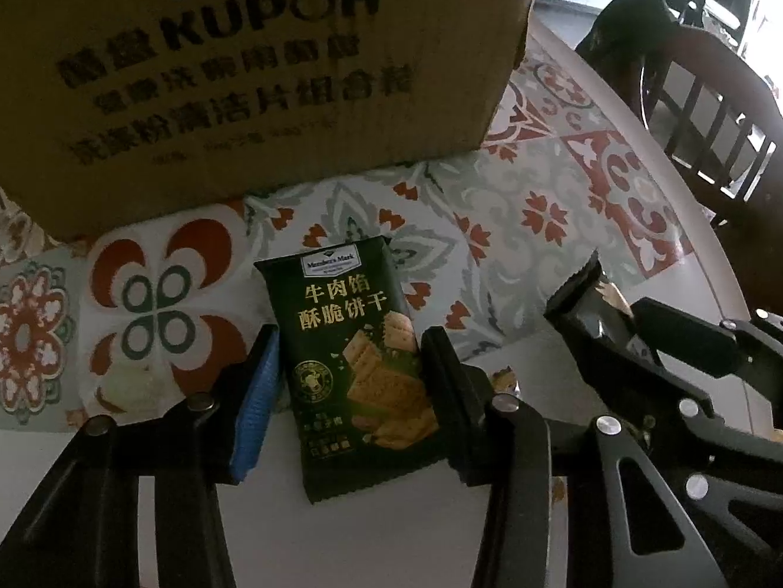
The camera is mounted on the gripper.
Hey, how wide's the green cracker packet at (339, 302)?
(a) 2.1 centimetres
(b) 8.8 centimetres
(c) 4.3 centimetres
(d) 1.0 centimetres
(c) 4.3 centimetres
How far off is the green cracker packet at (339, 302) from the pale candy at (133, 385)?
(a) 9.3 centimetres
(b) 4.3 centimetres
(a) 9.3 centimetres
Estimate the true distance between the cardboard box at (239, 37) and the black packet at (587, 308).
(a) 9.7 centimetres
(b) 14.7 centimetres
(b) 14.7 centimetres
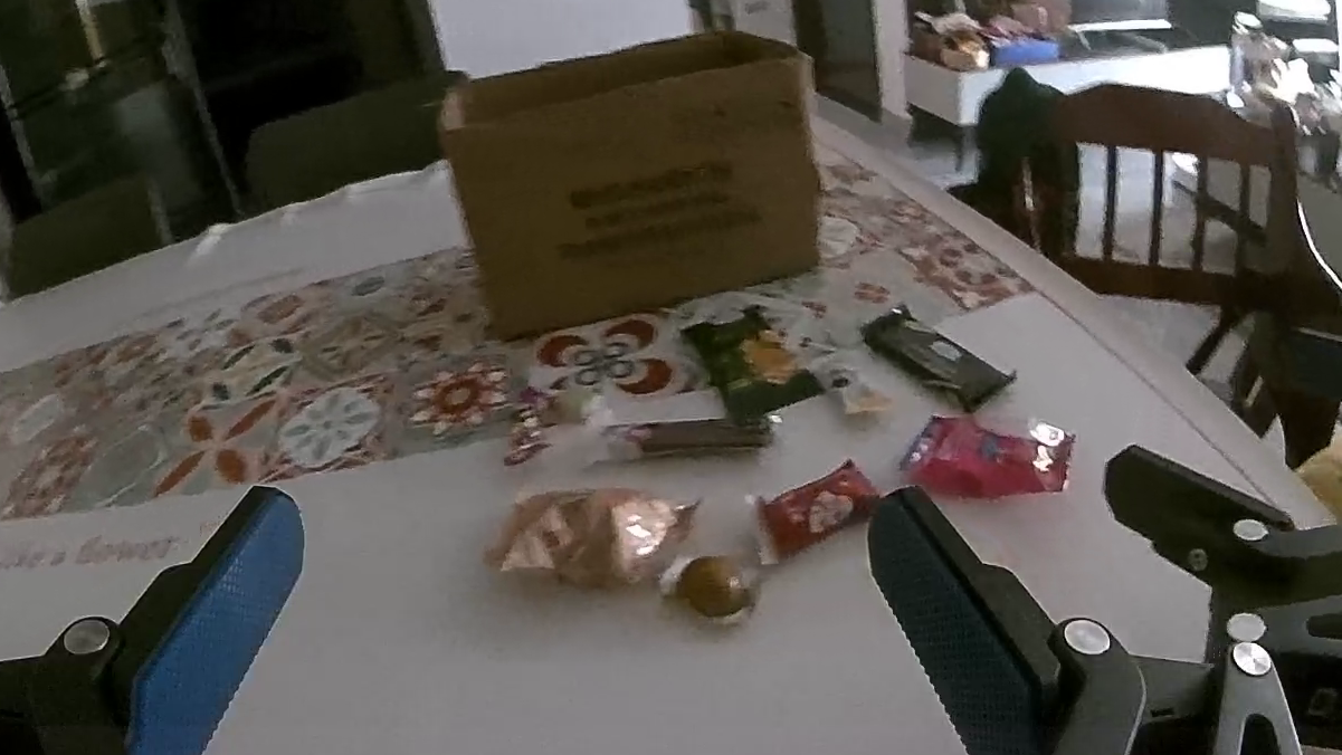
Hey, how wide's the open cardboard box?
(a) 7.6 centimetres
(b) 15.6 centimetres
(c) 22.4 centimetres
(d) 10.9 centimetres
(c) 22.4 centimetres
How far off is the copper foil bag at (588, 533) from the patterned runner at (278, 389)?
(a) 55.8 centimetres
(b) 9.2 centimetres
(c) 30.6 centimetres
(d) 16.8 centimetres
(c) 30.6 centimetres
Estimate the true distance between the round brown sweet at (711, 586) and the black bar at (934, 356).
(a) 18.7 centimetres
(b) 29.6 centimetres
(a) 18.7 centimetres
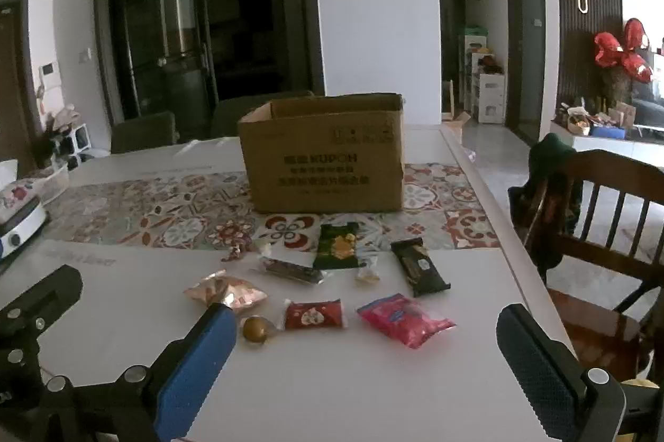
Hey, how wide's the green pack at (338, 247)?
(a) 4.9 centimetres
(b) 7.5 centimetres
(a) 4.9 centimetres
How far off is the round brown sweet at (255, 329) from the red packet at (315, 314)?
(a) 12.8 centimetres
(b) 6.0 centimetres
(b) 6.0 centimetres
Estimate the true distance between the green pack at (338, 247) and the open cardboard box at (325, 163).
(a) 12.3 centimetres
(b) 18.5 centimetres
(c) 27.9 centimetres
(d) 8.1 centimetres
(a) 12.3 centimetres
